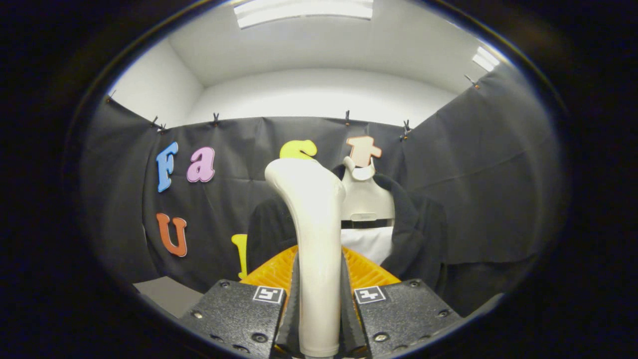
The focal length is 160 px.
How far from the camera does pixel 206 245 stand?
623mm

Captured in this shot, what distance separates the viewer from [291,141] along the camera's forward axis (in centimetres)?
79.6

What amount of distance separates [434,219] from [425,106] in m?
1.27

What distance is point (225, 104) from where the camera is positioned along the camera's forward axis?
83.4 centimetres

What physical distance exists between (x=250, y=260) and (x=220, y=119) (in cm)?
97.8

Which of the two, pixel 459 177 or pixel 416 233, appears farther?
pixel 459 177

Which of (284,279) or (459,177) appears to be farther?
(459,177)

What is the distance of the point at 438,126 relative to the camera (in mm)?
523

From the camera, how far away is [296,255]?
112 mm

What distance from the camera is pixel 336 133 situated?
33.50 inches

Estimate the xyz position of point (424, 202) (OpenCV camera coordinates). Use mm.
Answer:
(199, 47, 270)

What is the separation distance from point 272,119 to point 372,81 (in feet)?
2.92

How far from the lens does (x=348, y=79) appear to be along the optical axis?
989mm

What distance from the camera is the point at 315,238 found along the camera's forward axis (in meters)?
0.11

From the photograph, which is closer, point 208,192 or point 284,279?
point 284,279

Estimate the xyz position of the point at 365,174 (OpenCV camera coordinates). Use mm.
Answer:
(75, -15, 283)

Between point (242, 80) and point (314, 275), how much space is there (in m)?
1.49

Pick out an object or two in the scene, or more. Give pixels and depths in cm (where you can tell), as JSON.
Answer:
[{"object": "dark garment", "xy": [413, 224], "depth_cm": 22.8}, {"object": "pale hanger", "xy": [367, 197]}, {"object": "steamer handle", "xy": [314, 239], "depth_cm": 10.9}]
